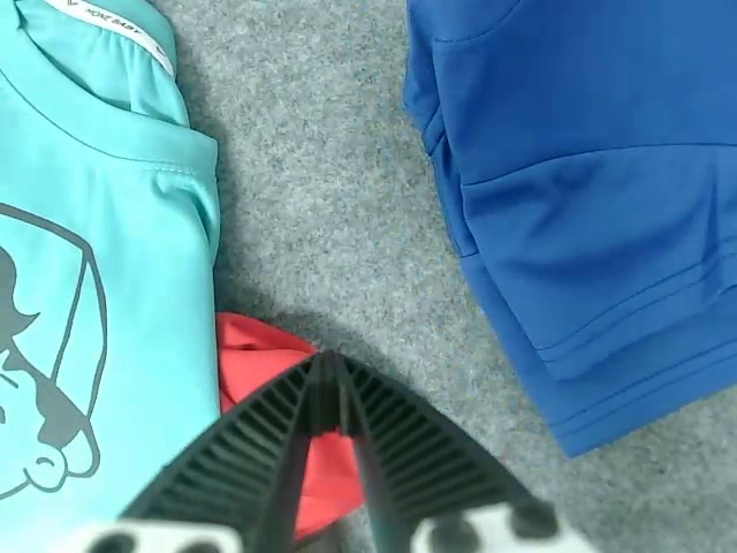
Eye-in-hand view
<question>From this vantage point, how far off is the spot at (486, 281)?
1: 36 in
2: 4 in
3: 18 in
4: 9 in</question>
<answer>4: 9 in</answer>
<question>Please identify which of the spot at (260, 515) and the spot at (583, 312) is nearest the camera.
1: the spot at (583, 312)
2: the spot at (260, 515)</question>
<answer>2: the spot at (260, 515)</answer>
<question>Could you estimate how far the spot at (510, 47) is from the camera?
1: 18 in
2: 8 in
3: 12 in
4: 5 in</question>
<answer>2: 8 in</answer>
